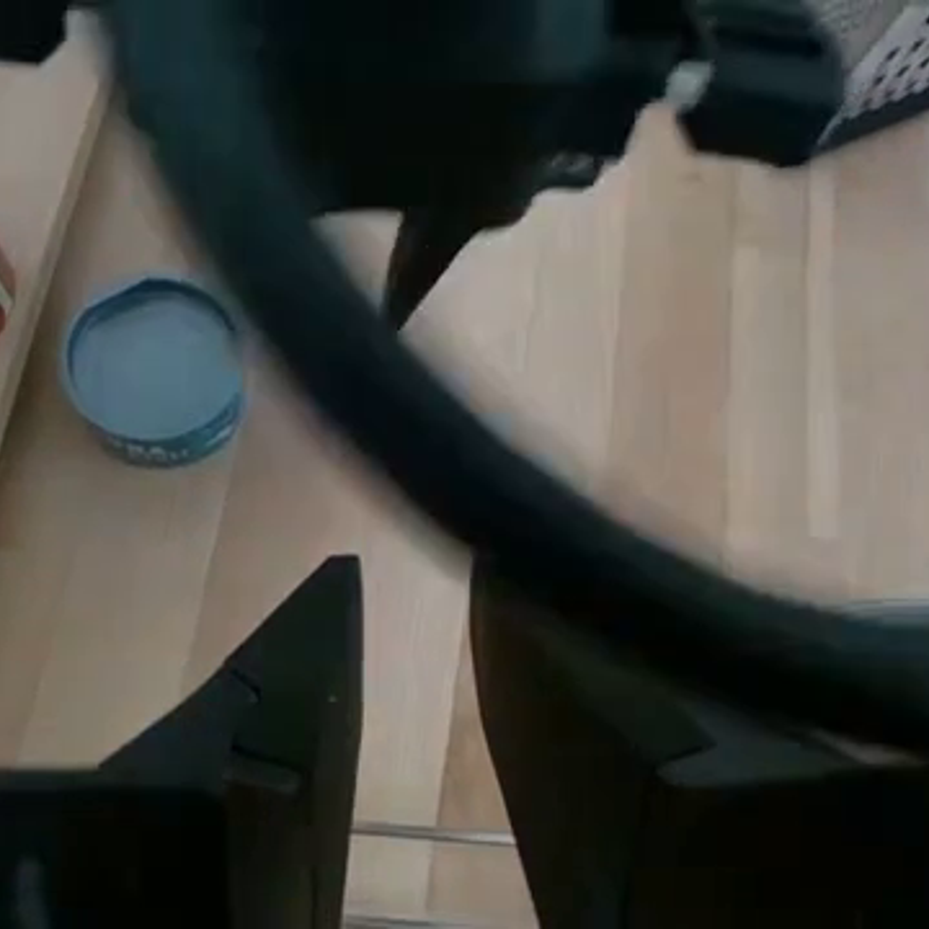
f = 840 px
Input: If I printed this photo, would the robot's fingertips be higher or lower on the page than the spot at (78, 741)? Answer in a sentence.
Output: The robot's fingertips are higher in the photo.
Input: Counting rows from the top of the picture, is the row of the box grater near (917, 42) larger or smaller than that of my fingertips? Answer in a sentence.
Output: The row number is smaller for the box grater near (917, 42).
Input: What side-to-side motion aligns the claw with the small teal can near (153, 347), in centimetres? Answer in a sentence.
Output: The left-right offset of the small teal can near (153, 347) with respect to the end effector is 7.8 centimetres to the left.
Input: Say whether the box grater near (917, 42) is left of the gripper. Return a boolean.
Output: false
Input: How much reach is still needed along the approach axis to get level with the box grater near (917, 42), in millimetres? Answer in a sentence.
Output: Ignoring sideways offset, the box grater near (917, 42) is ahead of the fingertips along the approach axis by 278 millimetres.
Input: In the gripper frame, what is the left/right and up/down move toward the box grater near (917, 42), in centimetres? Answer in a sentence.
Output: Move the gripper 22.2 centimetres to the right and 9.8 centimetres up.
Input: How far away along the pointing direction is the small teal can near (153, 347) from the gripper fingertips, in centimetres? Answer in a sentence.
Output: The gripper's remaining advance to be level with the small teal can near (153, 347) is 19.6 centimetres.
